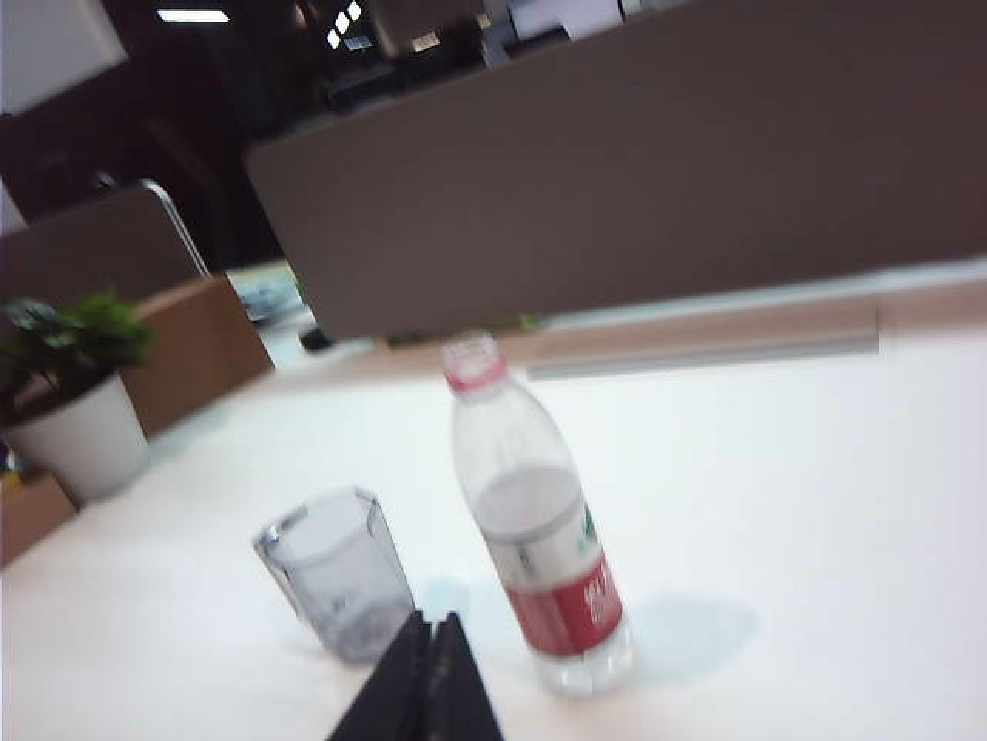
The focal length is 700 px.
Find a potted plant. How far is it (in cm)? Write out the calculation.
Position in the image: (70, 423)
Endpoints: (75, 303), (75, 497)
Size in pixels = 497 - 303 = 194 px
Physical size ≈ 26.0 cm
Distance from the camera = focal length * physical size / size in pixels = 700 * 26.0 / 194 = 93.8 cm
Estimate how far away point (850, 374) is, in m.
0.63
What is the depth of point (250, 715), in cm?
49.8
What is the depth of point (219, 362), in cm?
115.5
